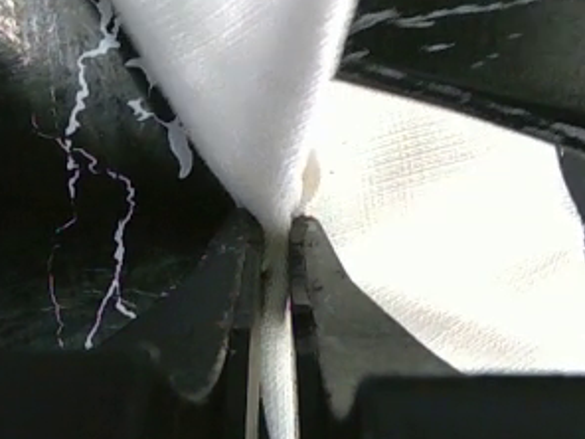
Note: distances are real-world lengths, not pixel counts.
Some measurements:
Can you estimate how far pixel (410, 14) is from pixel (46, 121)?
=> About 6.2 cm.
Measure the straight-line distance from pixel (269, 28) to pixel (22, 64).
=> About 4.1 cm.
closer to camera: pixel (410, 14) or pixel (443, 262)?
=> Pixel (410, 14).
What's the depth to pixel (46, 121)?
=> About 12.7 cm.
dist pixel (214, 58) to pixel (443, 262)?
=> About 7.5 cm.
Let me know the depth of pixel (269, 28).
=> About 11.5 cm.
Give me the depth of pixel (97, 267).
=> About 14.0 cm.
